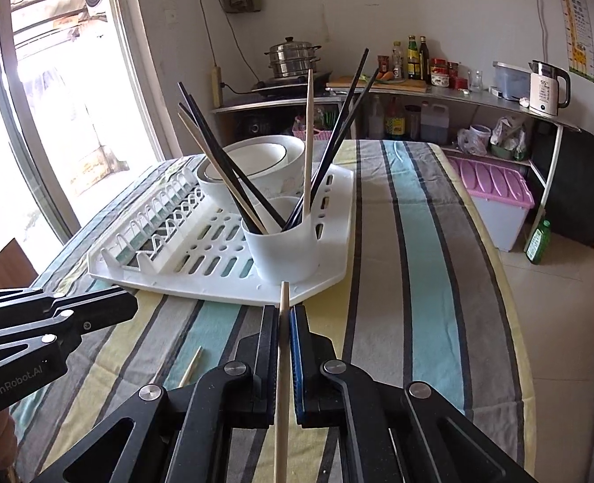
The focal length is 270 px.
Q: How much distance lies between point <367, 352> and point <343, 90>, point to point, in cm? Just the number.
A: 112.2
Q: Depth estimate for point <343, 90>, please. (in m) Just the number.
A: 1.040
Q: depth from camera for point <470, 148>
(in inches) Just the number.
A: 45.7
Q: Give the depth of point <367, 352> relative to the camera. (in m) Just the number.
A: 0.207
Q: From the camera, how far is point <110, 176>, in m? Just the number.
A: 2.979
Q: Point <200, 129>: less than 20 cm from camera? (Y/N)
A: N
